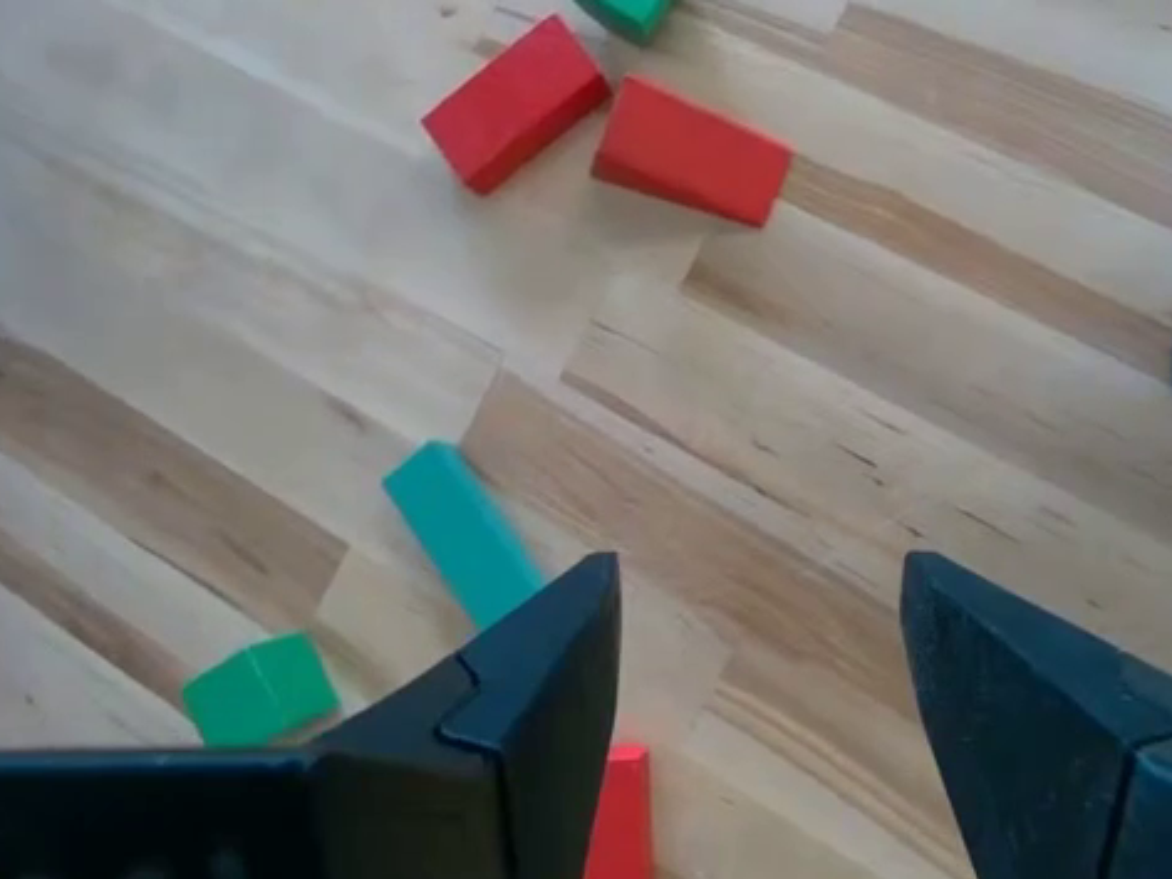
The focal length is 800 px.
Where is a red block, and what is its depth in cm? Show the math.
Position in the image: (538, 87)
Edge pixels: (446, 160), (583, 53)
Span in pixels = sqrt((583 - 446)**2 + (160 - 53)**2) = 174 px
Physical span ~ 6.0 cm
Depth = focal length * physical span / span in pixels = 800 * 6.0 / 174 = 27.6 cm
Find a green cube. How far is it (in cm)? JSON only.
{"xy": [263, 694], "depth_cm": 26.2}
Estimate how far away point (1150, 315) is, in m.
0.25
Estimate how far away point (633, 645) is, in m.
0.27
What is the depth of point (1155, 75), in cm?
25.7
